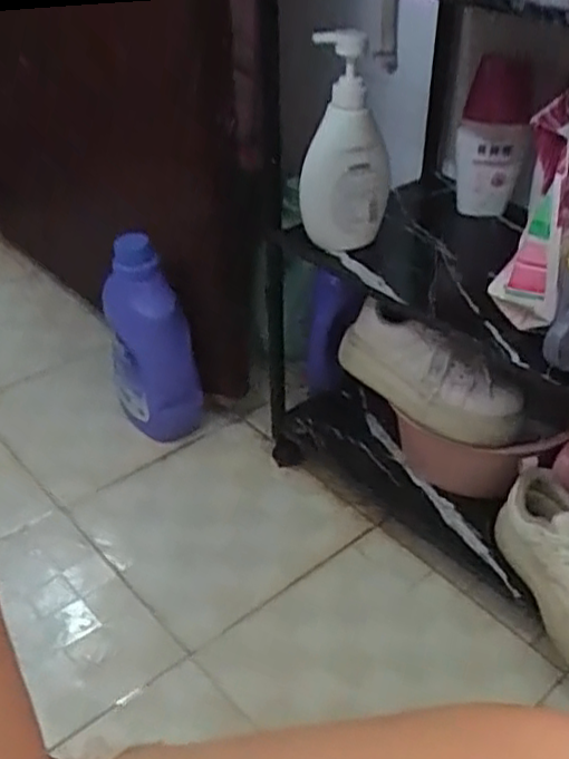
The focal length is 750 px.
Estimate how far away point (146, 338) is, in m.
1.01
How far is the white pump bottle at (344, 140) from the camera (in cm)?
78.7
